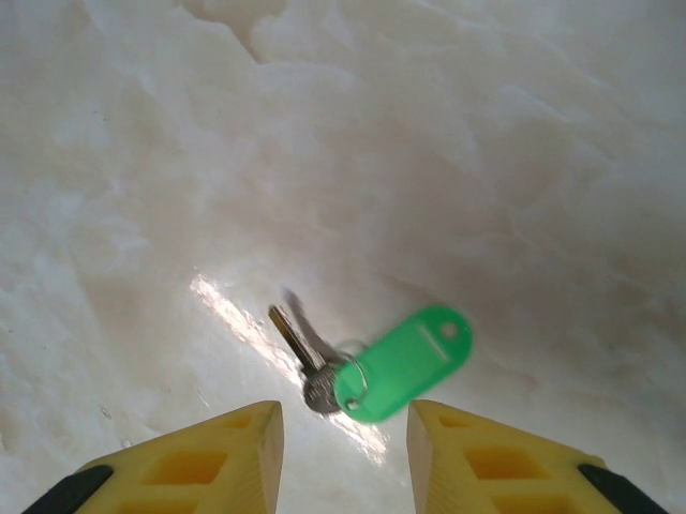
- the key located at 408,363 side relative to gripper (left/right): right
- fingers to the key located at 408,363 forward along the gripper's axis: 3.6 centimetres
